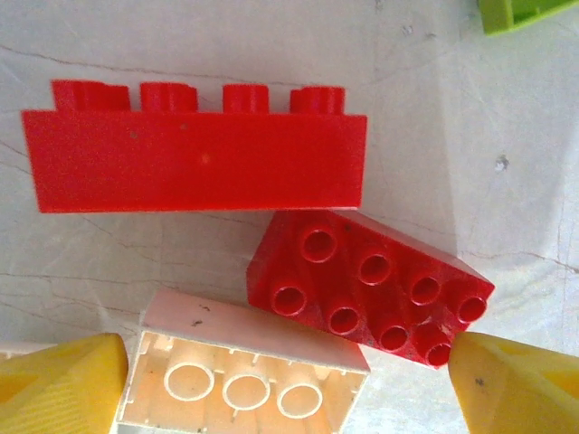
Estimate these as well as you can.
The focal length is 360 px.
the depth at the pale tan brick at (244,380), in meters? 0.101 m
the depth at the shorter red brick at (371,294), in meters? 0.097 m
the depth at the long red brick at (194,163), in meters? 0.067 m
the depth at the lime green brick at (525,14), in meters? 0.083 m
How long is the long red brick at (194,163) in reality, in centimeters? 6.2 cm
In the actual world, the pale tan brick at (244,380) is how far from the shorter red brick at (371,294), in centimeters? 4.4 cm
